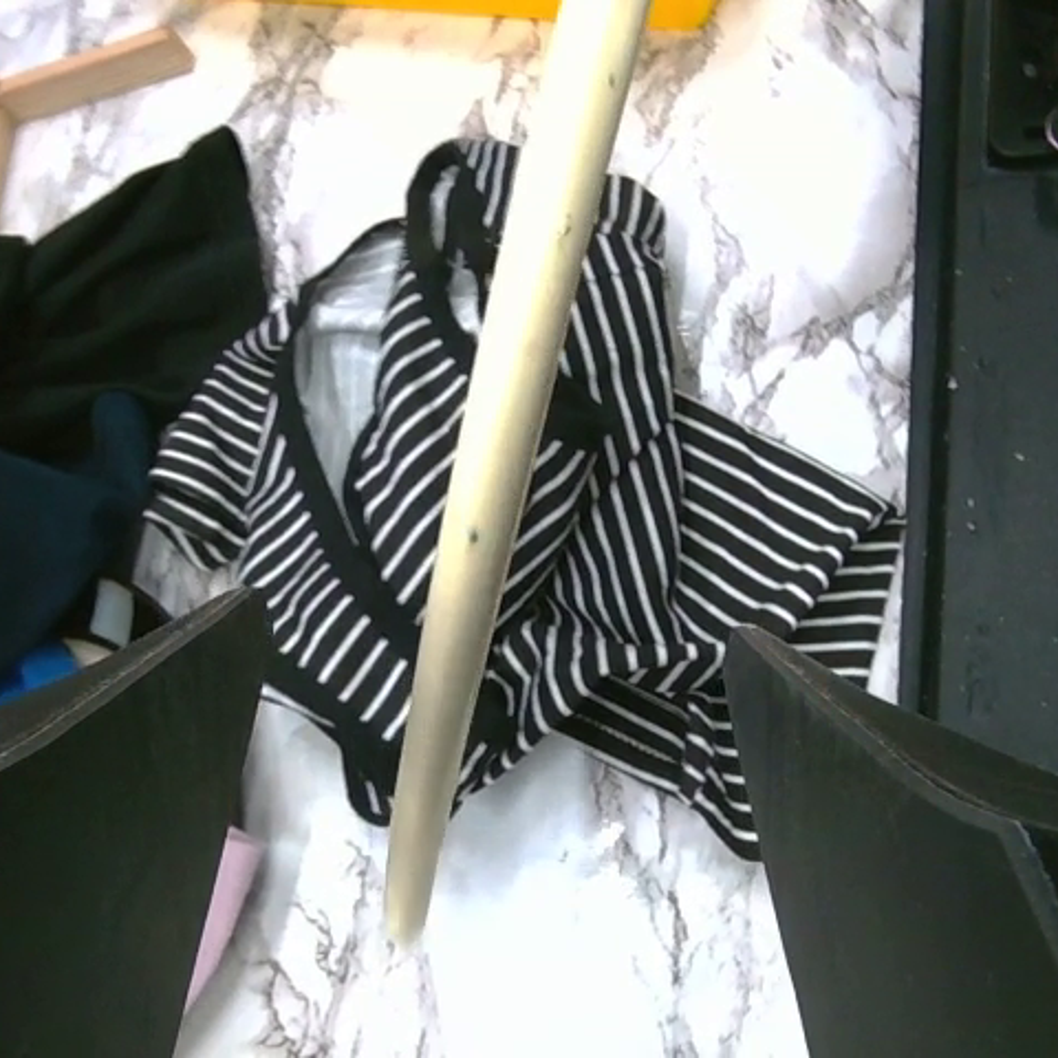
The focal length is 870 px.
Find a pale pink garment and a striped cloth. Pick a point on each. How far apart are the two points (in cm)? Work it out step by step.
Pale pink garment: pixel (241, 854), depth ≈ 31.7 cm
Striped cloth: pixel (673, 530), depth ≈ 31.3 cm
Gap in the image plane ≈ 19.9 cm
Depth gap = 31.7 - 31.3 = 0.4 cm
Straight-line distance = √(gap in the image plane² + depth gap²) = √(19.9² + 0.4²) = 19.9 cm
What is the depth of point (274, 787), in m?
0.361
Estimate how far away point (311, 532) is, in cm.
32.2
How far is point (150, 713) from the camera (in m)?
0.109
